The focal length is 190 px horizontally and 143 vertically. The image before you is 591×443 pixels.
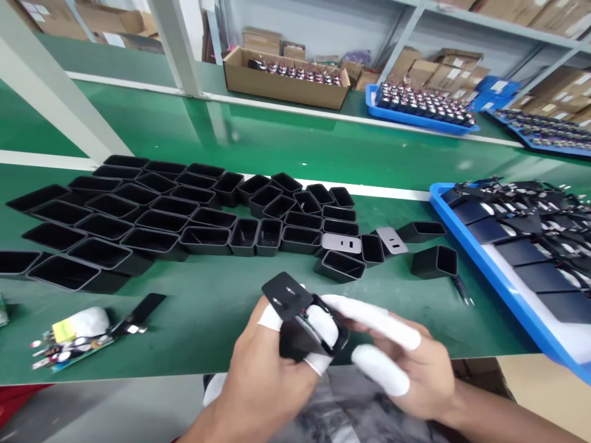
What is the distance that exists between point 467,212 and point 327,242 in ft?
1.084

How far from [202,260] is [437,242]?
16.36 inches

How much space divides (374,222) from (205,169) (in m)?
0.324

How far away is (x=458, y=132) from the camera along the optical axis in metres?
0.684

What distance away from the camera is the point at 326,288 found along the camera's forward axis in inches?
10.92

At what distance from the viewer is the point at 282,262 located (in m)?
0.294

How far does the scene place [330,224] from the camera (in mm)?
311

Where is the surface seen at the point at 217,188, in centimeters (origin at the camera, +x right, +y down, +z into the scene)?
(-11.7, -6.6, 29.7)

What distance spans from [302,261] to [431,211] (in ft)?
1.062

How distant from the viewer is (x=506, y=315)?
0.293 meters

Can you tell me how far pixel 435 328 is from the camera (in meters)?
0.265

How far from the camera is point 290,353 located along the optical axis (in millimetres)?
172

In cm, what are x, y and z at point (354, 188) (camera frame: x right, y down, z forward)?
(13.5, -10.1, 43.8)

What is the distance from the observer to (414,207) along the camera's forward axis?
1.347 feet

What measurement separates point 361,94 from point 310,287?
1066 millimetres

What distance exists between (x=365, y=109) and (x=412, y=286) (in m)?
0.831

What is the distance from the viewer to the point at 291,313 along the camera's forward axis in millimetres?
138

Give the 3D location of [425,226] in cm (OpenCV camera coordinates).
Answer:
(21.4, 1.0, 31.1)
